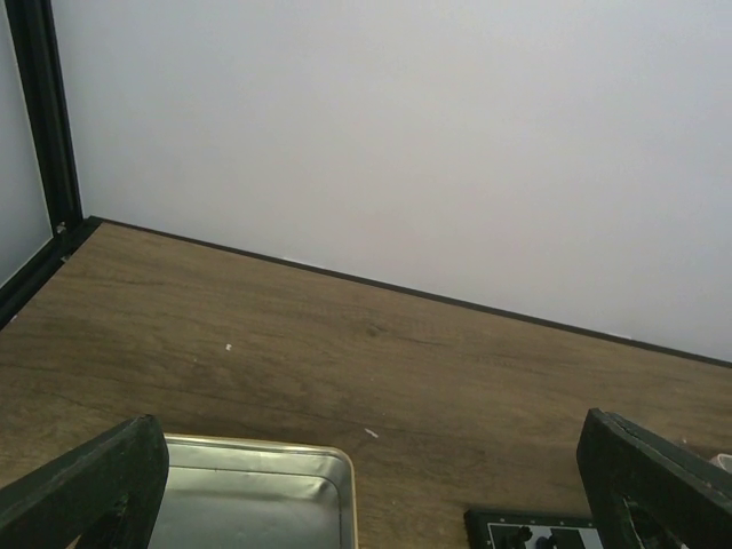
Could you estimate how far point (217, 164) is from the camera in inches?
The distance between the lens and point (217, 164) is 22.4 in.
What's the 3D distance point (217, 164) to point (199, 129) in inches?
The direct distance between point (217, 164) and point (199, 129) works out to 1.8 in.
Camera distance of point (602, 162) in inches?
The camera is separated from point (602, 162) by 21.9 in.
Depth estimate for point (708, 82), please. (Unit: inches)
The camera is separated from point (708, 82) by 19.4 in.
Give me the depth of point (199, 129). (Unit: inches)
As far as I can tell, point (199, 129) is 21.4 in from the camera.
